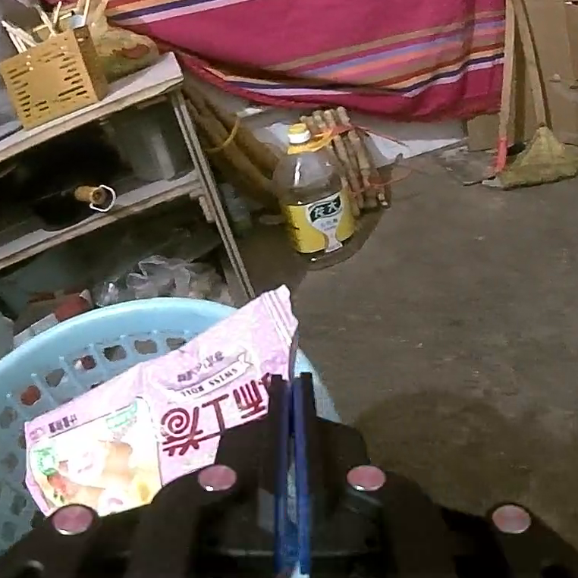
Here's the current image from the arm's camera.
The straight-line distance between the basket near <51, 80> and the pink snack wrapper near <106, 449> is 0.702 m.
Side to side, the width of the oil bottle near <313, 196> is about 0.150 m.
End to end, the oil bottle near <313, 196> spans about 0.308 m.
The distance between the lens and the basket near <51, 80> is 0.646 m.
